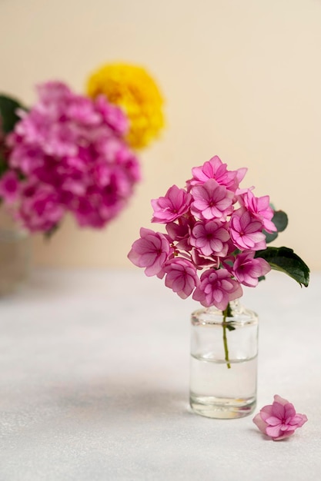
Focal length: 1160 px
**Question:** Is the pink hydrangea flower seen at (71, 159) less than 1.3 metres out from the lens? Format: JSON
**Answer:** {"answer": true}

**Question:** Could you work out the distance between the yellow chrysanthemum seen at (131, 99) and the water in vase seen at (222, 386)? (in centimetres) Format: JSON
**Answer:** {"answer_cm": 42}

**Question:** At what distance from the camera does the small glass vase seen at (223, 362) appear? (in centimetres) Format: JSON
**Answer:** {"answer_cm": 78}

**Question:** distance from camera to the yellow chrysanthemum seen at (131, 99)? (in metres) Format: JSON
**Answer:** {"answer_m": 1.11}

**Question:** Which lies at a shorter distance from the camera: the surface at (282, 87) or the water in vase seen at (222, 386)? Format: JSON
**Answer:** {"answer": "water in vase seen at (222, 386)"}

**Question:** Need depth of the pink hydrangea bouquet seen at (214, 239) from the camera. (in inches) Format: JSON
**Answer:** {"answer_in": 28}

